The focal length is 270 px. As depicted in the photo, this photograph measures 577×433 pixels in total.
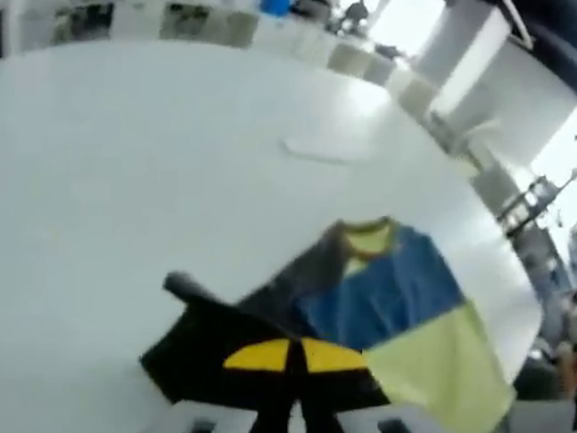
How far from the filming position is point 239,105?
51.1 centimetres

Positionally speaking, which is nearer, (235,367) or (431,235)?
(235,367)

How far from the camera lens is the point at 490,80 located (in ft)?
10.519

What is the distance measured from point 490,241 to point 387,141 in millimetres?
410

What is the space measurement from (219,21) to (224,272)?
438.6cm

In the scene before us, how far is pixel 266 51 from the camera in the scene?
192.7cm

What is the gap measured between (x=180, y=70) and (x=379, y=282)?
0.624 m

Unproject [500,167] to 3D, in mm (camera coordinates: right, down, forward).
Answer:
(1822, -447, 1730)

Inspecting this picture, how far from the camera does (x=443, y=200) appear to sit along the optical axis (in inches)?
23.71

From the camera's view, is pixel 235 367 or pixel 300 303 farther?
pixel 300 303

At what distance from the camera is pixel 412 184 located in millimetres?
576

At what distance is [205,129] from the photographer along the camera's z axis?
42.3 centimetres

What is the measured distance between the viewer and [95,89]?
39.5cm

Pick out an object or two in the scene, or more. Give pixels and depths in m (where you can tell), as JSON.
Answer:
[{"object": "faint pale sheet", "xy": [321, 151], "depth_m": 0.506}, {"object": "black sleeve", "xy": [209, 355]}, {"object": "white table", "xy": [70, 248], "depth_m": 0.217}, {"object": "garment", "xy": [401, 311], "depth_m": 0.323}]

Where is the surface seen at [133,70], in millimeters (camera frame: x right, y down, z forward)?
(-367, -350, 480)

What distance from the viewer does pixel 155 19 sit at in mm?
1409

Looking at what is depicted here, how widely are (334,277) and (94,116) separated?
469 mm

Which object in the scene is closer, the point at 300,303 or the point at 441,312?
the point at 300,303
